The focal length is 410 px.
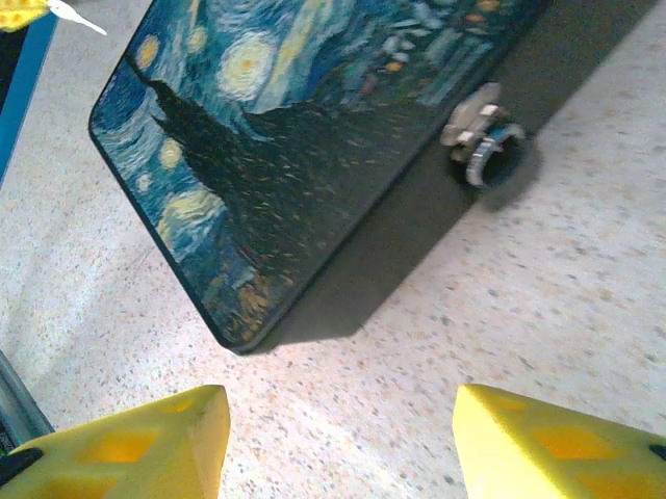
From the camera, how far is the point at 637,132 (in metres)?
0.169

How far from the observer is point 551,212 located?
182mm

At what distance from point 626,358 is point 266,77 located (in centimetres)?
18.3

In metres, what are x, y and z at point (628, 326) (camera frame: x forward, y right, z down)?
(0.163, 0.119, 0.030)

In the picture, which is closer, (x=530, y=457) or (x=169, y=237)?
(x=530, y=457)

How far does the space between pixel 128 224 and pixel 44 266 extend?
0.141m

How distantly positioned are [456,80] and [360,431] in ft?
0.576

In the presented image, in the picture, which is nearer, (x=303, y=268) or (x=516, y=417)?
(x=516, y=417)

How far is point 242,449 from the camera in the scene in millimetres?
253

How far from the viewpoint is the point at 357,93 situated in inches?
5.51

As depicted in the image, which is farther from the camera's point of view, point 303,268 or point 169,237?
point 169,237

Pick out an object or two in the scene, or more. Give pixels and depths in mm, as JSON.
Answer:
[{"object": "box", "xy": [312, 135], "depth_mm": 148}, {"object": "padlock", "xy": [485, 148], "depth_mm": 144}]

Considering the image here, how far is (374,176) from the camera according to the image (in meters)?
0.133

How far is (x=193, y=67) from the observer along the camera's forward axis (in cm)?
18.7

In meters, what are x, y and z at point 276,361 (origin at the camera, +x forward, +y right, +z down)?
(0.248, -0.035, 0.066)

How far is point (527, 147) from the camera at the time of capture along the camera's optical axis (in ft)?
0.514

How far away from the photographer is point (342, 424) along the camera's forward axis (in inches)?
8.70

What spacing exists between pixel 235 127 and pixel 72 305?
301mm
